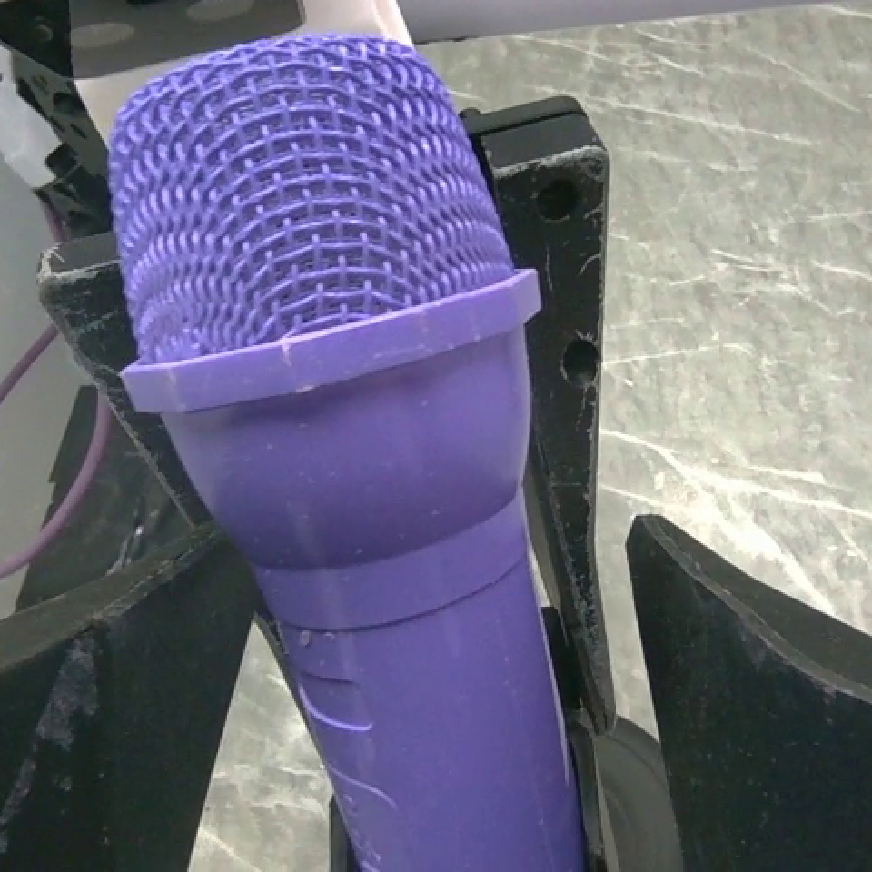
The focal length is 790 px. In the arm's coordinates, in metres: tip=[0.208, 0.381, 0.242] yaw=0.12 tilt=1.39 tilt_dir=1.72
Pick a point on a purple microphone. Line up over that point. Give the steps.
Purple microphone: pixel (329, 295)
Spot straight below the gripper: (548, 732)
Offset right in the picture ≈ -0.001 m
Offset up in the picture ≈ 0.006 m
Picture right, in the arm's axes = (cos(yaw), sin(yaw)) = (cos(0.12), sin(0.12)) = (0.993, 0.120)
Picture up, in the arm's axes = (-sin(yaw), cos(yaw)) = (-0.120, 0.993)
Move = offset right × picture right + offset up × picture up = -0.001 × (0.993, 0.120) + 0.006 × (-0.120, 0.993) = (-0.002, 0.006) m
New position = tip + move = (0.208, 0.381) + (-0.002, 0.006) = (0.206, 0.387) m
Length of the move = √((-0.002)² + 0.006²) = 0.006 m
Lined up already (within 0.02 m)? 0.006 < 0.02, so yes
